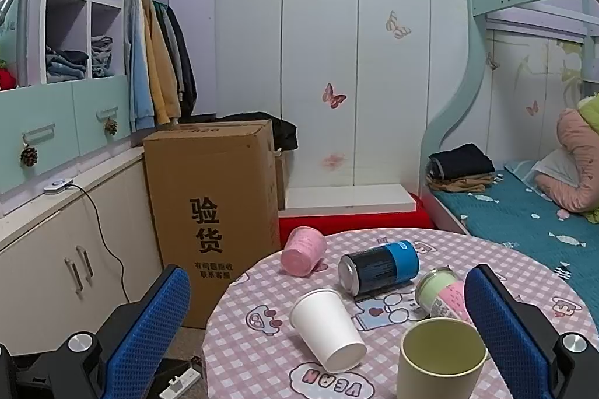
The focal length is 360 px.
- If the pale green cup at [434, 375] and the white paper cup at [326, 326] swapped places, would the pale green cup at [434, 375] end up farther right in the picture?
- No
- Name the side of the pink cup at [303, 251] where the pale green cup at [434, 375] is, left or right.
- Right
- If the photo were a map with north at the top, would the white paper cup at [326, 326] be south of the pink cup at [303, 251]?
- Yes
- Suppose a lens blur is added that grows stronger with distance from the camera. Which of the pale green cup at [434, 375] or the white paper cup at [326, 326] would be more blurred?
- The white paper cup
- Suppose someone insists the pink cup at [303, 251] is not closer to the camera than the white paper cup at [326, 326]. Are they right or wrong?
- Right
